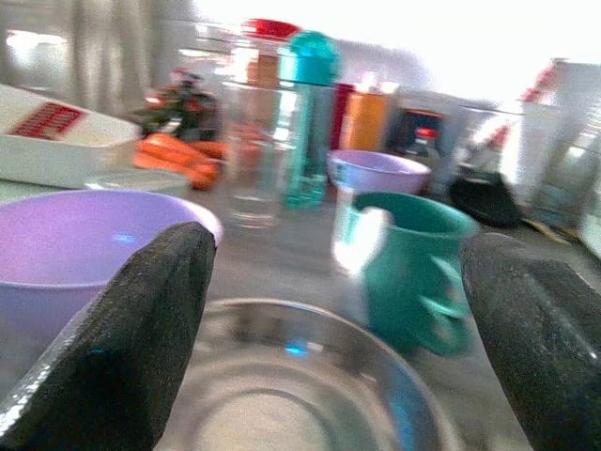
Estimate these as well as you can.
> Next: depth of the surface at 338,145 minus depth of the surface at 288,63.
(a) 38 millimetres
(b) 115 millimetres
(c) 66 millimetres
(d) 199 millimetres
(d)
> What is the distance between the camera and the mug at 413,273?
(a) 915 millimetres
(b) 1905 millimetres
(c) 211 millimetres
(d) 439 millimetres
(c)
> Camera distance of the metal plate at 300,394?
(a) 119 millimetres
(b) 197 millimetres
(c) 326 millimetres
(b)
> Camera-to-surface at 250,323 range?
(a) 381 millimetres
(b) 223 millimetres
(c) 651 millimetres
(b)
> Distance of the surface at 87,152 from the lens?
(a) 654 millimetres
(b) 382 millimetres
(b)
